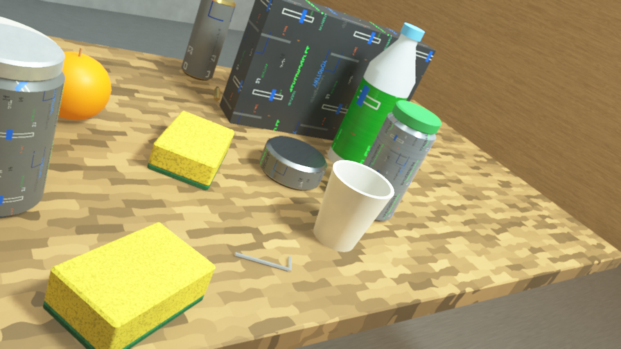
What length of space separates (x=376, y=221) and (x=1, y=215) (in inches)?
16.38

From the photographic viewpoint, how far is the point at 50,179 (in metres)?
0.477

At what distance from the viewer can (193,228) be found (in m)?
0.497

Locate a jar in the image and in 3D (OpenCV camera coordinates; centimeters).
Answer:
[402, 149], at (10.8, -3.0, 60.2)

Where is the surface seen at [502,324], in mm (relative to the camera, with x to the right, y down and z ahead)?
(684, 534, 1816)

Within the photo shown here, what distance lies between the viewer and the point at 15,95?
0.357 meters

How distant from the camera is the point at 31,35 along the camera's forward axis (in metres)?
0.394

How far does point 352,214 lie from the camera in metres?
0.532

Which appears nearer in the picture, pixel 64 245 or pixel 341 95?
pixel 64 245

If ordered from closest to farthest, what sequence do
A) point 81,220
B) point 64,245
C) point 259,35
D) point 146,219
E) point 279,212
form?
point 64,245 → point 81,220 → point 146,219 → point 279,212 → point 259,35

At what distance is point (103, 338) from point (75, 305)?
0.030 metres

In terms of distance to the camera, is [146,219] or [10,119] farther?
[146,219]

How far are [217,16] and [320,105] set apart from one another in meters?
0.209

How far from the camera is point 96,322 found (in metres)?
0.328

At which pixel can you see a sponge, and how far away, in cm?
(127, 288), 34.9 cm

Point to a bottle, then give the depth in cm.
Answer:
(377, 97), 70.2 cm

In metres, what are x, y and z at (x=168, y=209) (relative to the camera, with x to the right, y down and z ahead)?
(-0.141, 0.035, 0.507)

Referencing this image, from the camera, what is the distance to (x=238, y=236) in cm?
51.4

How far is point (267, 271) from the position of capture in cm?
48.6

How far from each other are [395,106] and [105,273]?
0.385 meters
